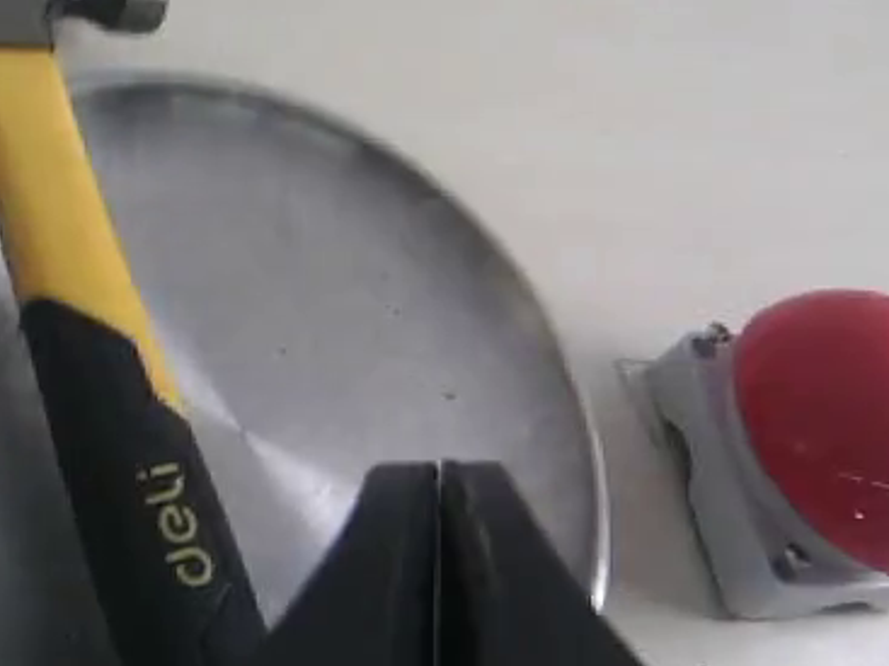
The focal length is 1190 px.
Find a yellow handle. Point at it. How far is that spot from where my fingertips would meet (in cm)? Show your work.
Where the fingertips would meet: at (452, 549), depth ≈ 12.0 cm
Yellow handle: at (30, 153), depth ≈ 27.0 cm
Ahead = object depth - fingertip depth = 27.0 - 12.0 = 15.0 cm
Right of the fingertips ≈ -9.3 cm
Down from the fingertips ≈ -5.0 cm
Total distance = √(ahead² + right² + down²) = √(15.0² + (-9.3)² + (-5.0)²) = 18.3 cm
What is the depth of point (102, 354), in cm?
25.2
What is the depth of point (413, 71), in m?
0.409
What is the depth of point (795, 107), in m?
0.526
